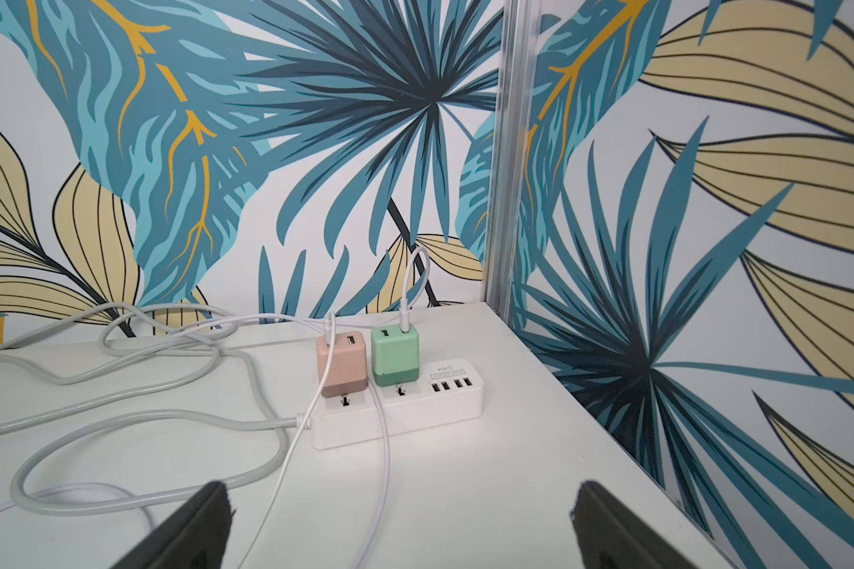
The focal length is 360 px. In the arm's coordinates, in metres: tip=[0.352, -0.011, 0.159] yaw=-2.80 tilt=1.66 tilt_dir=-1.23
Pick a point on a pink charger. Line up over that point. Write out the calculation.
Pink charger: at (341, 366)
Where the gripper would land: below the picture
Offset right in the picture ≈ -0.053 m
Offset up in the picture ≈ 0.191 m
Picture right, in the arm's axes = (cos(yaw), sin(yaw)) = (cos(-2.80), sin(-2.80)) = (-0.942, -0.335)
Picture up, in the arm's axes = (-sin(yaw), cos(yaw)) = (0.335, -0.942)
Move = offset right × picture right + offset up × picture up = -0.053 × (-0.942, -0.335) + 0.191 × (0.335, -0.942) = (0.114, -0.162) m
Target = tip + move = (0.352, -0.011) + (0.114, -0.162) = (0.466, -0.173) m
Length of the move = √(0.114² + (-0.162)²) = 0.198 m
Lined up to begin with (within 0.02 m)? 0.198 ≥ 0.02, so no
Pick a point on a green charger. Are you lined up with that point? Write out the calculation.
Green charger: at (394, 355)
Where the gripper would land: below the picture
Offset right in the picture ≈ -0.009 m
Offset up in the picture ≈ 0.206 m
Picture right, in the arm's axes = (cos(yaw), sin(yaw)) = (cos(-2.80), sin(-2.80)) = (-0.942, -0.335)
Picture up, in the arm's axes = (-sin(yaw), cos(yaw)) = (0.335, -0.942)
Move = offset right × picture right + offset up × picture up = -0.009 × (-0.942, -0.335) + 0.206 × (0.335, -0.942) = (0.077, -0.191) m
Target = tip + move = (0.352, -0.011) + (0.077, -0.191) = (0.429, -0.202) m
Length of the move = √(0.077² + (-0.191)²) = 0.206 m
Lined up (within 0.02 m)? 0.206 ≥ 0.02, so no
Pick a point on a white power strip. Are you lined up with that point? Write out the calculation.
White power strip: at (394, 413)
Where the gripper would land: below the picture
Offset right in the picture ≈ -0.009 m
Offset up in the picture ≈ 0.184 m
Picture right, in the arm's axes = (cos(yaw), sin(yaw)) = (cos(-2.80), sin(-2.80)) = (-0.942, -0.335)
Picture up, in the arm's axes = (-sin(yaw), cos(yaw)) = (0.335, -0.942)
Move = offset right × picture right + offset up × picture up = -0.009 × (-0.942, -0.335) + 0.184 × (0.335, -0.942) = (0.070, -0.170) m
Target = tip + move = (0.352, -0.011) + (0.070, -0.170) = (0.422, -0.181) m
Length of the move = √(0.070² + (-0.170)²) = 0.184 m
Lined up (within 0.02 m)? 0.184 ≥ 0.02, so no
